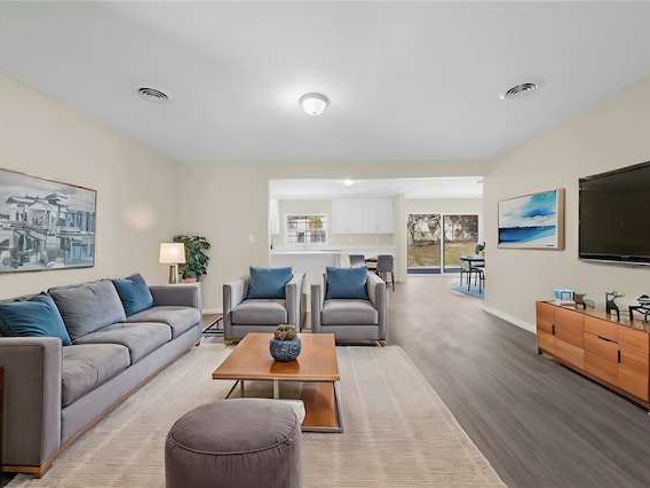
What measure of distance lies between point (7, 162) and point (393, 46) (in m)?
3.07

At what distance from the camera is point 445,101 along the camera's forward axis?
3.15 metres

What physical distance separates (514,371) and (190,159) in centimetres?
512

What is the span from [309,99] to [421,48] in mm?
1075

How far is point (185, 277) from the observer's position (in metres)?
4.98

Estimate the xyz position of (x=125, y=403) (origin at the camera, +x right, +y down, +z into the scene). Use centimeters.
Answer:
(-146, 117, 237)

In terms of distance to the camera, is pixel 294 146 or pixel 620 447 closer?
pixel 620 447

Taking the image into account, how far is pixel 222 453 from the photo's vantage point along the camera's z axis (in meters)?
1.22

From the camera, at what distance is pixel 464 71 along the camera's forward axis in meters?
2.61

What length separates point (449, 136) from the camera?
13.5 ft

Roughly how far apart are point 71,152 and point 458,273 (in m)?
9.93

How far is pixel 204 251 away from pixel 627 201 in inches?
209

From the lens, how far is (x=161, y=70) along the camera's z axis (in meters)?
2.63

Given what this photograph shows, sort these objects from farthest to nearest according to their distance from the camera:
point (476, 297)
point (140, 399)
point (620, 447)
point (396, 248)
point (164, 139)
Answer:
point (396, 248) → point (476, 297) → point (164, 139) → point (140, 399) → point (620, 447)

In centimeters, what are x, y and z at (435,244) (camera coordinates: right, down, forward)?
(352, 2, 1010)

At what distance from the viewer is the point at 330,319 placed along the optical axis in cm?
361

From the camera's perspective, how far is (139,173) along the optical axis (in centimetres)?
421

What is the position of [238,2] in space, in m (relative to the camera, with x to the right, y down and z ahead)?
(-0.51, -1.43, 1.91)

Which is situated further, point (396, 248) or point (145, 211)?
point (396, 248)

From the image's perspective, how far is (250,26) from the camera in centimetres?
210

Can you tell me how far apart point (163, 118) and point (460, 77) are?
3066mm

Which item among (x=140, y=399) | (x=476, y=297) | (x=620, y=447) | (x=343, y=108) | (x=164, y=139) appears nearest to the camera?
(x=620, y=447)

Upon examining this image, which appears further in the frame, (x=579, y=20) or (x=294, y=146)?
(x=294, y=146)
